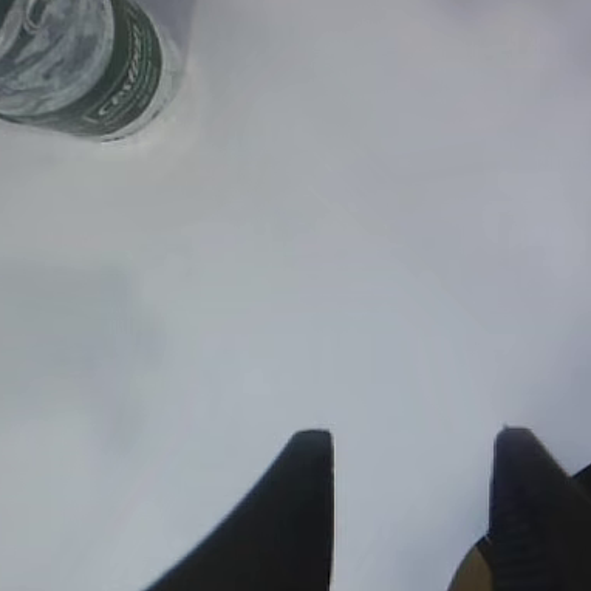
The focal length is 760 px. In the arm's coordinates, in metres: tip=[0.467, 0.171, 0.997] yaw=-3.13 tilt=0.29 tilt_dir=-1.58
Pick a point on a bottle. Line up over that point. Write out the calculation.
Bottle: pixel (14, 23)
Spot straight below the gripper: (402, 314)
Gap right in the image ≈ -0.108 m
Gap up in the image ≈ 0.095 m
Image right, in the arm's axes = (cos(yaw), sin(yaw)) = (cos(-3.13), sin(-3.13)) = (-1.000, -0.012)
Image up, in the arm's axes = (-sin(yaw), cos(yaw)) = (0.012, -1.000)
Move = gap right × image right + gap up × image up = -0.108 × (-1.000, -0.012) + 0.095 × (0.012, -1.000) = (0.109, -0.094) m
New position = tip + move = (0.467, 0.171) + (0.109, -0.094) = (0.576, 0.077) m
Length of the move = √(0.109² + (-0.094)²) = 0.144 m
Lined up already (within 0.02 m)? 0.144 ≥ 0.02, so no
